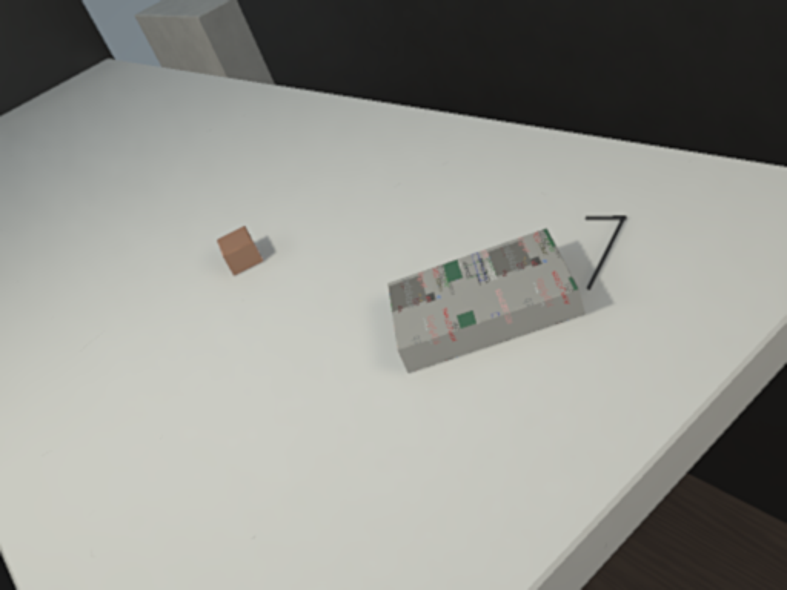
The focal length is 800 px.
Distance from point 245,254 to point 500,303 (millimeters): 260
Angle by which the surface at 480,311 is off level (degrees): 1
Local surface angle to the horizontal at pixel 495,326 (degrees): 89
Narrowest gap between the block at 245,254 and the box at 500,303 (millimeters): 164
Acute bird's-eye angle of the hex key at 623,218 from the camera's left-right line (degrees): 61
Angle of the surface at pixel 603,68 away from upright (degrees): 0
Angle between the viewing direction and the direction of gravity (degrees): 57
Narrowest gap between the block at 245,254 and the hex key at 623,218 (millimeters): 266
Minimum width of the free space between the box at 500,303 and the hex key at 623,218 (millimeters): 7
